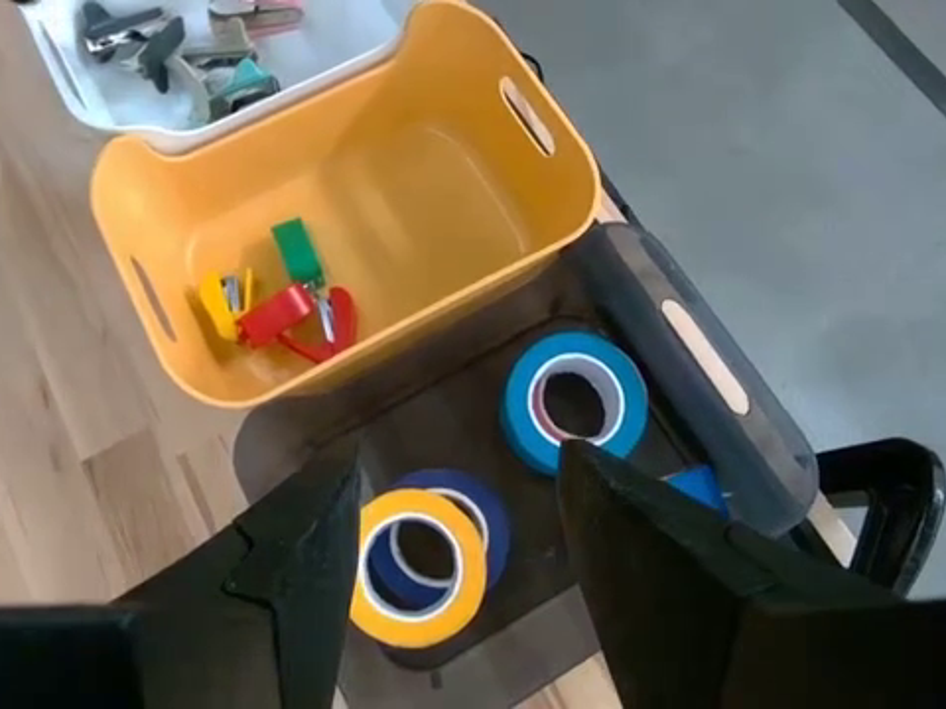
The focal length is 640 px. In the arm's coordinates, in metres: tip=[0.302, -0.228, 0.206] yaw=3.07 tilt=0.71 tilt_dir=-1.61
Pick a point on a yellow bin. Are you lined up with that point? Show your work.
Yellow bin: pixel (416, 178)
Where the gripper would land, going straight down: (445, 532)
Error right in the image ≈ -0.011 m
Error up in the image ≈ 0.197 m
Image right, in the arm's axes = (cos(yaw), sin(yaw)) = (cos(3.07), sin(3.07)) = (-0.997, 0.072)
Image up, in the arm's axes = (-sin(yaw), cos(yaw)) = (-0.072, -0.997)
Move = error right * image right + error up * image up = -0.011 * (-0.997, 0.072) + 0.197 * (-0.072, -0.997) = (-0.003, -0.197) m
New position = tip + move = (0.302, -0.228) + (-0.003, -0.197) = (0.299, -0.425) m
Length of the move = sqrt((-0.003)^2 + (-0.197)^2) = 0.197 m
Lined up (within 0.02 m)? 0.197 >= 0.02, so no
